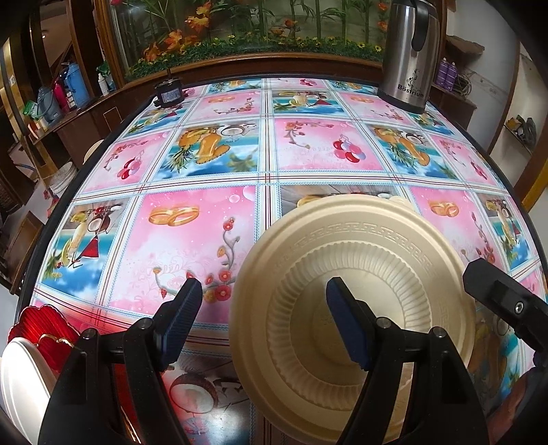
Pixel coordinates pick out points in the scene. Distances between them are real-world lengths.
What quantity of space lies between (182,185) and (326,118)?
23.5 centimetres

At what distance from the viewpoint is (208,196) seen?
0.198 m

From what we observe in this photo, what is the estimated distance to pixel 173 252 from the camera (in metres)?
0.163

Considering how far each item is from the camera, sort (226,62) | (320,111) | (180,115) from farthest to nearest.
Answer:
(226,62) → (180,115) → (320,111)

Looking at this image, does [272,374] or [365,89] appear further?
[365,89]

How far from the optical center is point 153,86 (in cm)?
91.8

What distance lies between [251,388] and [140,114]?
0.534m

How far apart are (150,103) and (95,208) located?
0.377 metres

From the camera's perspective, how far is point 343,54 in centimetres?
84.7

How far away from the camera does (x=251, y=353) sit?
0.080 meters

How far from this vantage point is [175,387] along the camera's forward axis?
9.9 centimetres

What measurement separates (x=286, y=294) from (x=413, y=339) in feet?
0.271

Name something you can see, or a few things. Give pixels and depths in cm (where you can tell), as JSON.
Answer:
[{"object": "white plate", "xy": [21, 377]}, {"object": "steel thermos jug", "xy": [409, 55]}, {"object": "patterned tablecloth", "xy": [192, 240], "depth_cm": 16.9}, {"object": "red dish", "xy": [44, 329]}, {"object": "cream plastic bowl", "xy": [314, 325], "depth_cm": 12.3}]

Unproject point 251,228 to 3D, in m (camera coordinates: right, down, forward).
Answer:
(-0.009, 0.003, 0.173)

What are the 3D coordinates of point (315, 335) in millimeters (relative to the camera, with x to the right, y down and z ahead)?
(33, 71, 119)

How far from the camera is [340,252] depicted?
14.3cm

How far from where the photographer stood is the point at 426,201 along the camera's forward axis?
0.180 m

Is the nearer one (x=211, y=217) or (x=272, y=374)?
(x=272, y=374)
